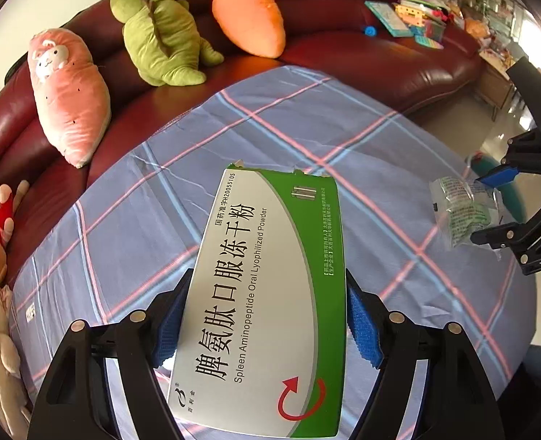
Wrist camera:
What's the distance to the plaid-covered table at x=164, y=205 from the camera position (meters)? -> roughly 0.264 meters
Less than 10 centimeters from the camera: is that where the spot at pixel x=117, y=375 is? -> no
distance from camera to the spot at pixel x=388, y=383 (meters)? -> roughly 0.044 meters
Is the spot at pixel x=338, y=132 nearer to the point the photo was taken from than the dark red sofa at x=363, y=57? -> yes
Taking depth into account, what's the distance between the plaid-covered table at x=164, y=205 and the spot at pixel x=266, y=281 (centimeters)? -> roughly 22.3 centimeters
